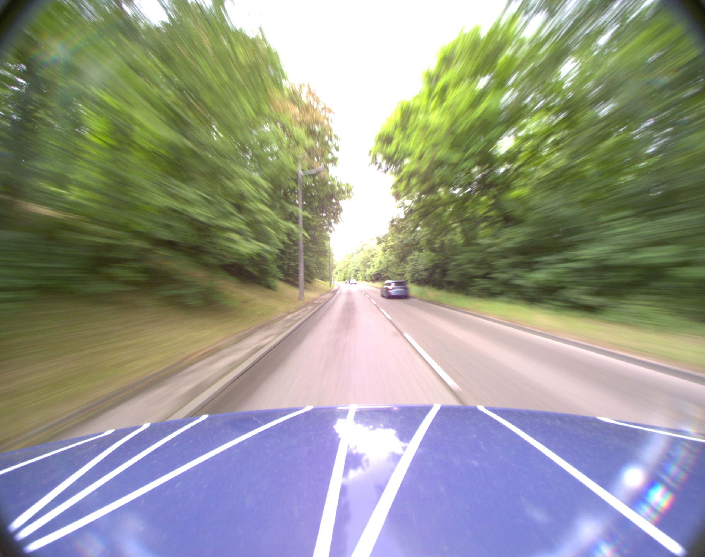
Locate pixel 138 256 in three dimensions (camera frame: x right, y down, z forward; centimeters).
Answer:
(-597, -67, 685)

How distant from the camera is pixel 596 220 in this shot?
701cm

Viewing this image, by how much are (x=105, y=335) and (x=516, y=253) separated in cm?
1289

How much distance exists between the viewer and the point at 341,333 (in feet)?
25.8

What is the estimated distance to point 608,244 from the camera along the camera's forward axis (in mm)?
6509

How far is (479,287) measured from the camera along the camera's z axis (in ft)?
38.4

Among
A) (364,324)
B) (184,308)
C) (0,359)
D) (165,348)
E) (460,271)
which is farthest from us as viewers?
(460,271)

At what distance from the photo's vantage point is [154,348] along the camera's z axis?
4953 mm

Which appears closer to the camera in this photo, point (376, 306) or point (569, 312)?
point (569, 312)

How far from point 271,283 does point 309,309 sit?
453cm

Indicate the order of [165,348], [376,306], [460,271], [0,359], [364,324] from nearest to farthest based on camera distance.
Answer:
1. [0,359]
2. [165,348]
3. [364,324]
4. [460,271]
5. [376,306]

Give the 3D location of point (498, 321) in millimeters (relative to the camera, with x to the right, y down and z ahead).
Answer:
(4866, 1351, 8329)

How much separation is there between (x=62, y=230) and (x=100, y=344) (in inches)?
171

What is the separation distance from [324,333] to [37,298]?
20.3 feet

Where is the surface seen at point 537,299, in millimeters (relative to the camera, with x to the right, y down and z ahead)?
(6530, 627, 8801)

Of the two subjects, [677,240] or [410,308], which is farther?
[410,308]

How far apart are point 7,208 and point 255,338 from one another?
6580 millimetres

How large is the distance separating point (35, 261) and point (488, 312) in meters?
12.4

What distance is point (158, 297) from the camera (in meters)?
7.35

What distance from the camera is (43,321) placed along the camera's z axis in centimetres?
424

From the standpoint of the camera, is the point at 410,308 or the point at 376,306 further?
the point at 376,306

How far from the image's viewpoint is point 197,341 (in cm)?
587

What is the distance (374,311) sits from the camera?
42.1 feet
